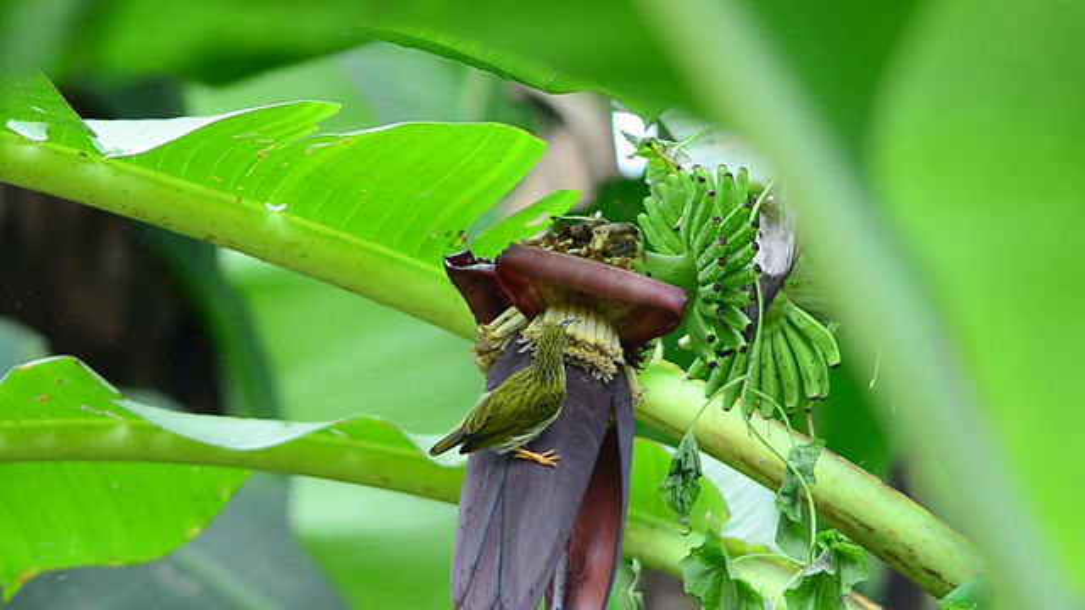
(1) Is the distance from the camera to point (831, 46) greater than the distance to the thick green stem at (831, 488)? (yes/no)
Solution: No.
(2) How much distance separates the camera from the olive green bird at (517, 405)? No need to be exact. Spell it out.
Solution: Five feet.
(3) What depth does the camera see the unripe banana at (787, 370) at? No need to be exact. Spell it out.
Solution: Six feet.
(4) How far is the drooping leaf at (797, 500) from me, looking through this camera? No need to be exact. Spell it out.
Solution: Five feet.
